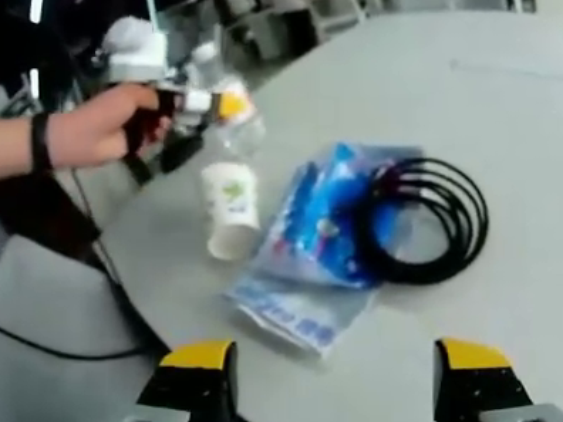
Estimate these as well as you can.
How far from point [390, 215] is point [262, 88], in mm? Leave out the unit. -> 543
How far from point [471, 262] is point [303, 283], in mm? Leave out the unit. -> 126
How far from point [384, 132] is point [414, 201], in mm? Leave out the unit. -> 145
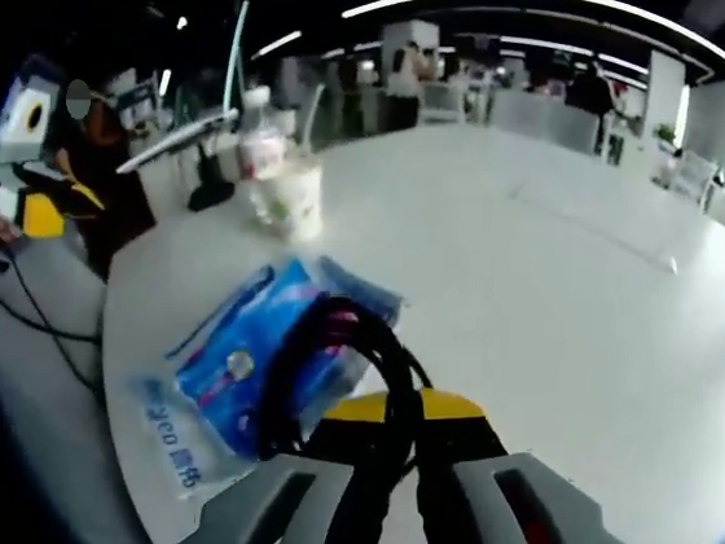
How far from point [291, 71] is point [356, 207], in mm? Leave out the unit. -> 4534
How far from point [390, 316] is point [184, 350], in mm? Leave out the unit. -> 180
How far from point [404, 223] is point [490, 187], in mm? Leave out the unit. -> 185
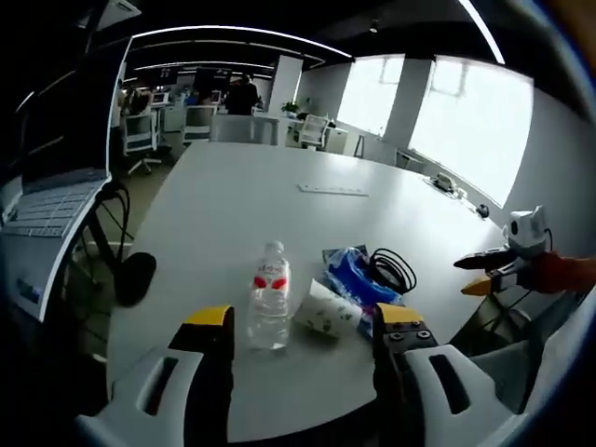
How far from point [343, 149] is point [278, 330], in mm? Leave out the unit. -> 3800
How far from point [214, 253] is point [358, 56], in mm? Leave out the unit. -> 5019
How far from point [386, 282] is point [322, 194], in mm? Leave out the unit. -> 394
